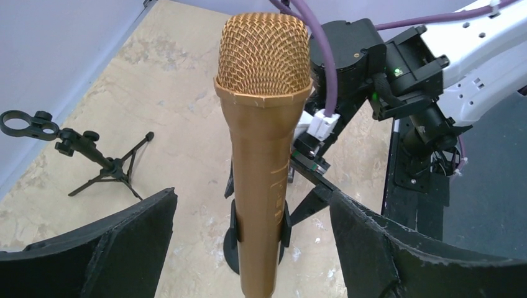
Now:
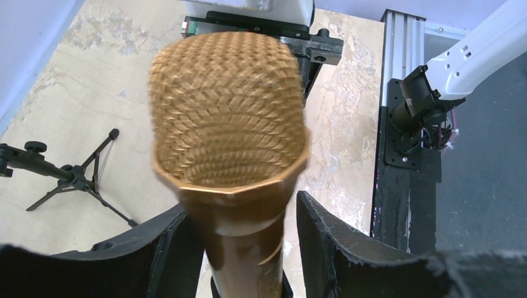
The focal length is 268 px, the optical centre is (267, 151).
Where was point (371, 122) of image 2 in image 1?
[383, 145]
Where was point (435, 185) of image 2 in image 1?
[442, 209]
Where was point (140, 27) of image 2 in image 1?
[181, 49]
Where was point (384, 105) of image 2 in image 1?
[396, 131]
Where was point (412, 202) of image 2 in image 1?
[420, 222]
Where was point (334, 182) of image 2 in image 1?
hidden
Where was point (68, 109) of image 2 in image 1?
[113, 112]
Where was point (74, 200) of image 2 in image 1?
[109, 190]
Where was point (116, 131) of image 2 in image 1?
[152, 134]
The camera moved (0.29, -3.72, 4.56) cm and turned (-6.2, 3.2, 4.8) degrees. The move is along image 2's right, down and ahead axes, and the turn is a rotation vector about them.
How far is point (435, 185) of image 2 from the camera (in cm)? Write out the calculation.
Same point in image 1: (442, 209)
Lens distortion: small
With the camera's turn undone = (442, 209) rotated by (6.2, -3.2, -4.8) degrees = (422, 164)
Parallax in y = 164 - 185 = -21 px
Pixels from centre = 164 - 151 = 13 px
Depth = (focal length × move down - pixels from centre × move ahead) / parallax = (268 × (-3.72) - 13 × 4.56) / (-21) = (-996.96 - 59.28) / (-21) = -1056.24 / (-21) = 50.3 cm
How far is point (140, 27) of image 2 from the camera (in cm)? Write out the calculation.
Same point in image 1: (181, 49)
Lens distortion: small
With the camera's turn undone = (181, 49) rotated by (6.2, -3.2, -4.8) degrees = (149, 21)
Parallax in x = 149 - 140 = 9 px, too small to triangulate
Depth ≈ 59.7 cm
